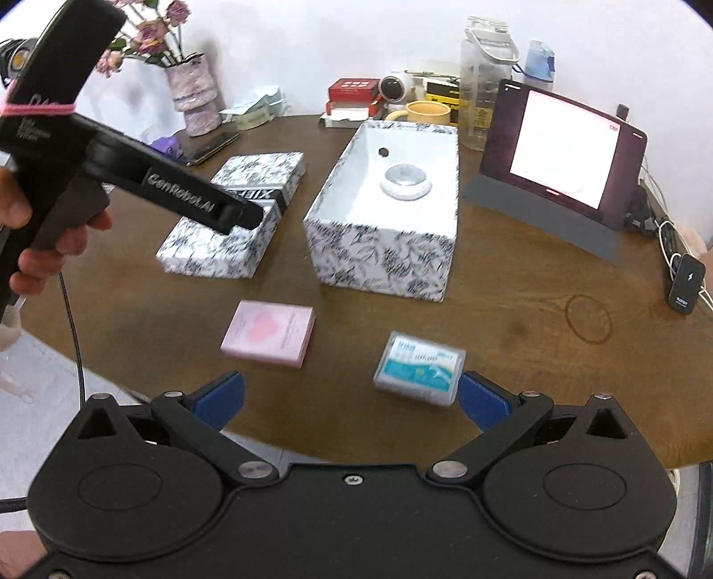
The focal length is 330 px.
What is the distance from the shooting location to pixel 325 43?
64.0 centimetres

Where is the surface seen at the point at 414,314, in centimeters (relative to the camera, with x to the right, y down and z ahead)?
(7.1, 2.5, 37.1)

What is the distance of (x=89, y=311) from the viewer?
41.9cm

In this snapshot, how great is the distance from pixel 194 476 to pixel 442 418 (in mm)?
283

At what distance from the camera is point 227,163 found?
22.58 inches

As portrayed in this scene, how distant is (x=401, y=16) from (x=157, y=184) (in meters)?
0.75

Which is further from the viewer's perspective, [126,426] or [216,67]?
[216,67]

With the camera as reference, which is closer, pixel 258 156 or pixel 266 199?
pixel 266 199

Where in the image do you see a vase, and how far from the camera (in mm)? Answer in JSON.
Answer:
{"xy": [194, 94], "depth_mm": 699}

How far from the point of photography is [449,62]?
0.61m

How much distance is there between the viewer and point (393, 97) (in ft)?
2.16

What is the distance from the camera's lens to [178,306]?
0.41m

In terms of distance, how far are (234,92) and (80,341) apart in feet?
2.53

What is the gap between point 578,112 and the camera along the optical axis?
395 mm

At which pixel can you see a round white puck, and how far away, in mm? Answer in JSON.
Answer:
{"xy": [406, 181], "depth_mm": 486}

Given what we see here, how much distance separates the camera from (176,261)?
425 mm

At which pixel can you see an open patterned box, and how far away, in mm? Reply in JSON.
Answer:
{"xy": [379, 258], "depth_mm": 347}

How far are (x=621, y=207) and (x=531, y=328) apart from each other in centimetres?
31.7

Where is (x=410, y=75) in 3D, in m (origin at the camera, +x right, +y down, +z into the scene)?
(0.136, -0.497, 0.637)

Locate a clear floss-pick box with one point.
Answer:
[419,365]

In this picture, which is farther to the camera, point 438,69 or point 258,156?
point 438,69
